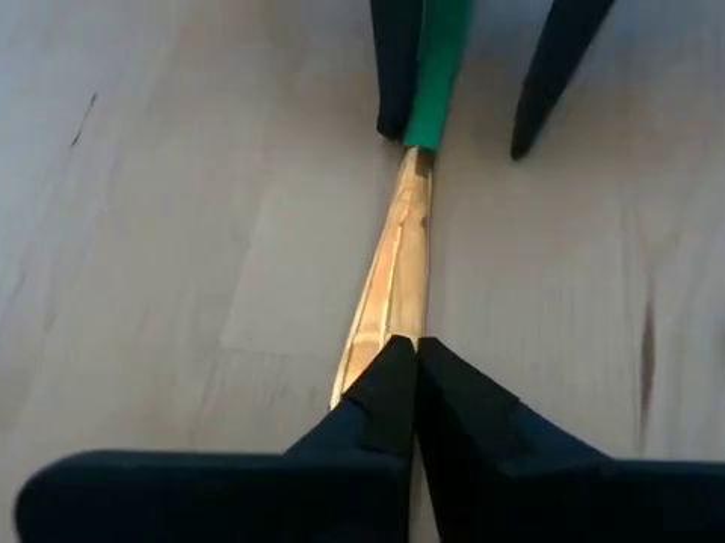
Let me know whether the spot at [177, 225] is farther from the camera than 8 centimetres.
Yes.
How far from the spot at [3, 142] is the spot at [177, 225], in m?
0.07 metres.
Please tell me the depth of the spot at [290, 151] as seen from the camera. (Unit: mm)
142 millimetres.
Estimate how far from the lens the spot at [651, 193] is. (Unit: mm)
129 millimetres.
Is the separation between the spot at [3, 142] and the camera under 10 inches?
Yes.
